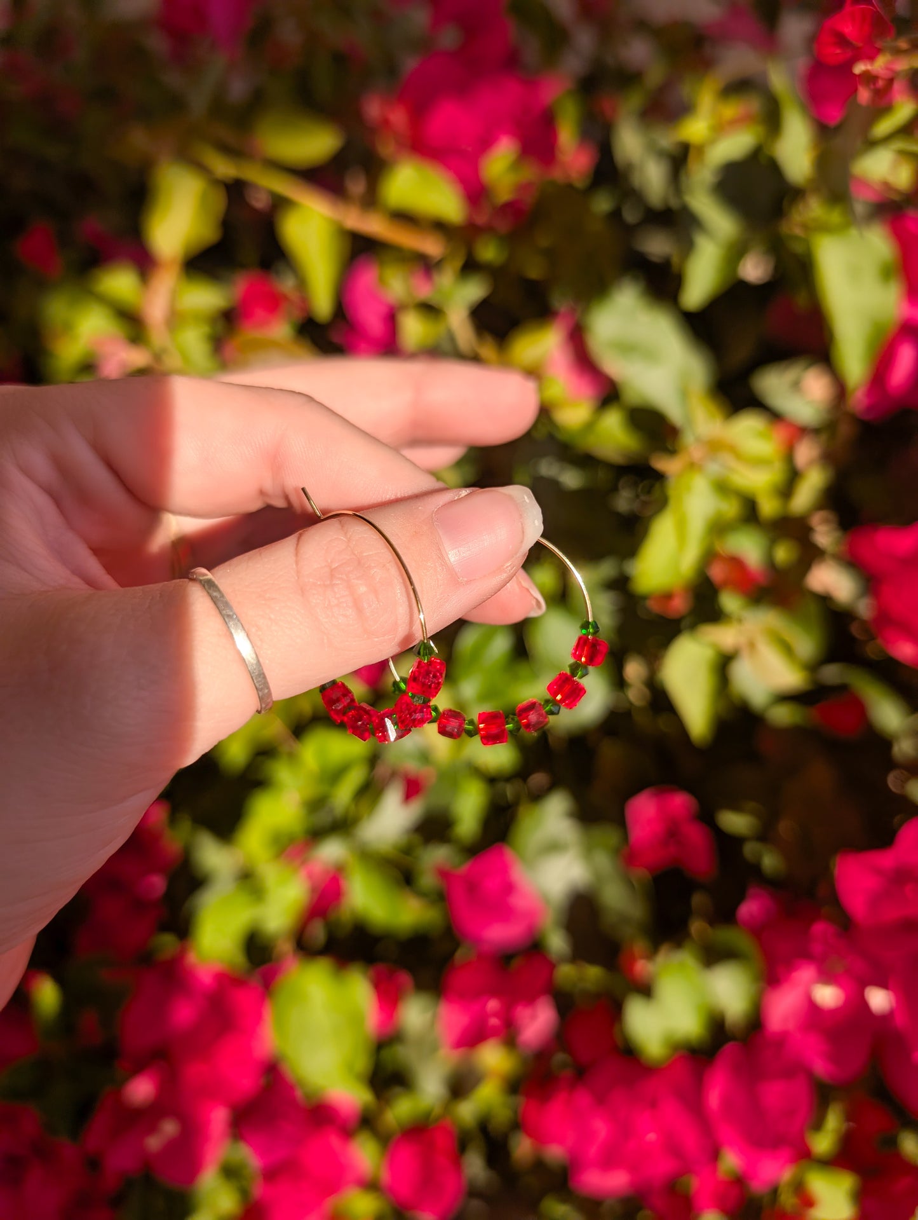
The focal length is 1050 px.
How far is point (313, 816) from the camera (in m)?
0.212
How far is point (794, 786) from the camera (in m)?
0.185
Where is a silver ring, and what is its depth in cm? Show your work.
Location: (237, 636)
Edge pixels: (201, 568), (270, 705)
Apparent size = sqrt((270 - 201)^2 + (705 - 568)^2) = 153 px
True size ≈ 2.2 cm
Distance = focal length * true size / apparent size = 1050 * 2.2 / 153 = 15.1 cm
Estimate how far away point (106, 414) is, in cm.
18.4
